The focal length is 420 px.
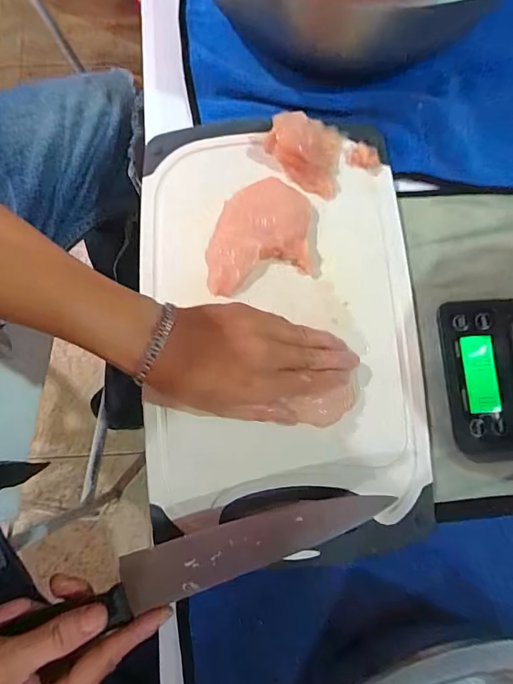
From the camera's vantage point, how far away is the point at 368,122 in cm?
40.1

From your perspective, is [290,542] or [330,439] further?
[330,439]

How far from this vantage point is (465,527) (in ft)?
1.138

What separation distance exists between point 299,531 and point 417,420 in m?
0.137

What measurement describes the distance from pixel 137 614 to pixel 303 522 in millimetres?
125

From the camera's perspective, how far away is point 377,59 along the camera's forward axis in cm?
40.2

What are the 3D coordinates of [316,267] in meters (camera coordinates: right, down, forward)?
(0.054, -0.066, 0.377)

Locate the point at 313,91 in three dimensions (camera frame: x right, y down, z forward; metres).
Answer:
(0.055, -0.243, 0.409)

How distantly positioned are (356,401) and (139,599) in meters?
0.215

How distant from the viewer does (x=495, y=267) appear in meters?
0.382

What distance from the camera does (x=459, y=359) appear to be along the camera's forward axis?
1.182ft

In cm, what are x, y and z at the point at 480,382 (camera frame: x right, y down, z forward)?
(18.8, 3.4, 35.5)

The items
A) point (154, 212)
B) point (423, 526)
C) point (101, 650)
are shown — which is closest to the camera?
point (101, 650)

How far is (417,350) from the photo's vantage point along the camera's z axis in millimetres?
365

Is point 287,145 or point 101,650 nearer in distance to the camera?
point 101,650

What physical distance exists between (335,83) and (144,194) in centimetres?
21.4

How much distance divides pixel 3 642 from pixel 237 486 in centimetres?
17.5

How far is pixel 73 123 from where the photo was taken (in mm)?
432

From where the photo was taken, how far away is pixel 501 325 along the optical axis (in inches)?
14.28

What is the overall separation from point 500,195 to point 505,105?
3.49 inches

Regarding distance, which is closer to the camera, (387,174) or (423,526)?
(423,526)

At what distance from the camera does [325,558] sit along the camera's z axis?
0.330 m

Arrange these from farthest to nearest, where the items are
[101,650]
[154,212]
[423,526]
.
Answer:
[154,212]
[423,526]
[101,650]
